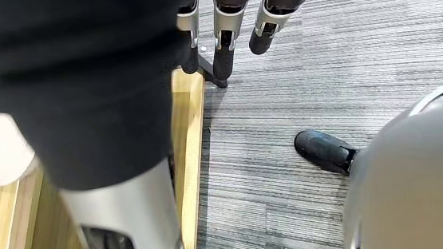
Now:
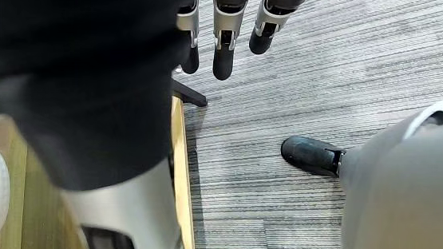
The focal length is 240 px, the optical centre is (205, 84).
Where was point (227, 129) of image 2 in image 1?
[243, 113]
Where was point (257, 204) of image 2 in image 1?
[262, 189]
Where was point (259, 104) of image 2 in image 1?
[280, 94]
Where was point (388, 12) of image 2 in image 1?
[431, 17]
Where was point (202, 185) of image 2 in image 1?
[211, 163]
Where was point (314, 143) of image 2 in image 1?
[330, 139]
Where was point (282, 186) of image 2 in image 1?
[289, 175]
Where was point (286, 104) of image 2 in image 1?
[307, 97]
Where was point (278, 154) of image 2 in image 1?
[290, 144]
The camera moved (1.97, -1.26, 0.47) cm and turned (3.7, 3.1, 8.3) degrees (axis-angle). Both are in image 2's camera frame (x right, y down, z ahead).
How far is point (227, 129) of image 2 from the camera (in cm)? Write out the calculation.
Match in image 1: (243, 113)
Lens distortion: small
With the camera's turn undone = (243, 113) rotated by (-3.7, -3.1, -8.3) degrees = (235, 124)
Disparity in x = 235 - 227 = 8 px, too small to triangulate
Depth ~ 57.5 cm
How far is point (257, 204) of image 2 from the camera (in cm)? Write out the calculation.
Match in image 1: (262, 189)
Lens distortion: small
With the camera's turn undone = (262, 189) rotated by (-3.7, -3.1, -8.3) degrees = (266, 198)
Disparity in x = 266 - 257 = 9 px, too small to triangulate
Depth ~ 51.8 cm
